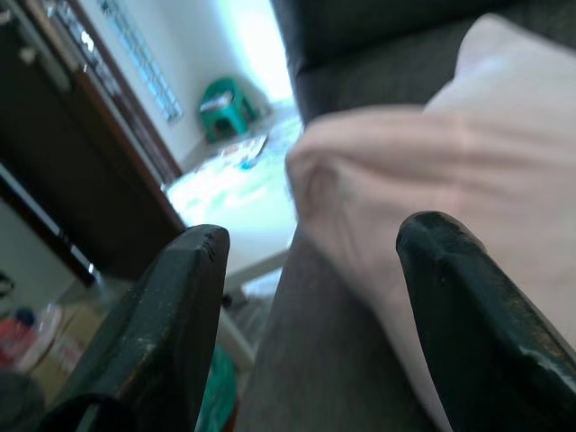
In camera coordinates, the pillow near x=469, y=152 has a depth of 21 centimeters.
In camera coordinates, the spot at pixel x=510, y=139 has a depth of 21 centimeters.
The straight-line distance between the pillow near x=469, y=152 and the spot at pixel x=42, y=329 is 94 centimeters.
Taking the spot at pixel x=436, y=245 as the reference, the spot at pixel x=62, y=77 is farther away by 81 centimeters.
